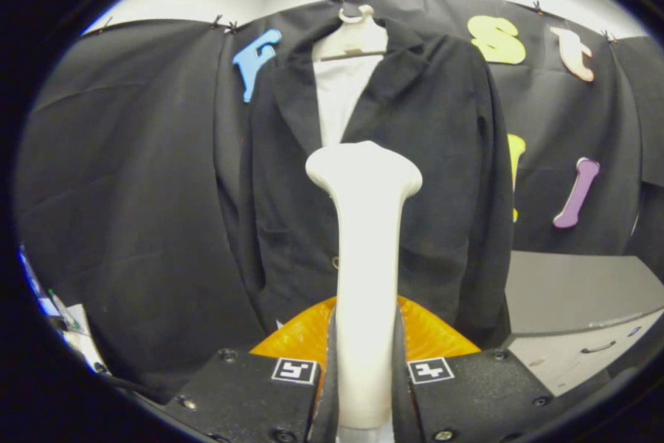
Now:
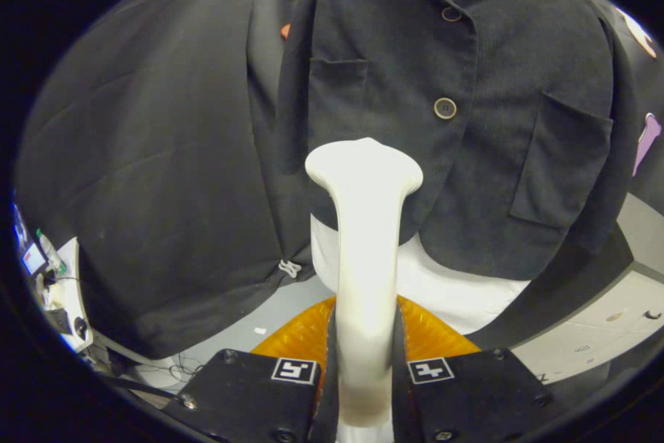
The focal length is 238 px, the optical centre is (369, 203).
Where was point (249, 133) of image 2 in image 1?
[224, 237]
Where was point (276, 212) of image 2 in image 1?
[255, 303]
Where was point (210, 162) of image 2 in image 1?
[194, 262]
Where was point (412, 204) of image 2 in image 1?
hidden
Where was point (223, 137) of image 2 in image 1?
[202, 241]
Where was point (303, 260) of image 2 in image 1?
hidden
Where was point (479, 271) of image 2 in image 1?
hidden
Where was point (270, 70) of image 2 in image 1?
[235, 182]
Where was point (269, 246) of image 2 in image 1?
[253, 332]
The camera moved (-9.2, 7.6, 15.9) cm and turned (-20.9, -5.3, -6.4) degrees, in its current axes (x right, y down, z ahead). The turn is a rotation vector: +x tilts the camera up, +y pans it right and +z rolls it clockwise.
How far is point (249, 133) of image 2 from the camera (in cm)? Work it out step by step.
In image 1: (224, 237)
Lens distortion: too large to triangulate
Depth: about 83.0 cm
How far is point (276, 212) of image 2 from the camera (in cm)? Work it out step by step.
In image 1: (255, 303)
Lens distortion: too large to triangulate
Depth: about 114.4 cm
